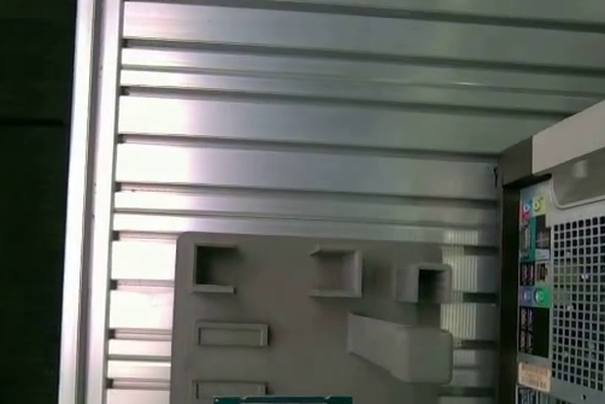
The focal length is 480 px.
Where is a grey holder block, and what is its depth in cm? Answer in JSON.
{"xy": [417, 353], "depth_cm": 25.0}
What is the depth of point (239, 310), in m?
0.39
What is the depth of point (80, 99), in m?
0.39
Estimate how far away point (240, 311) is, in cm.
38.5
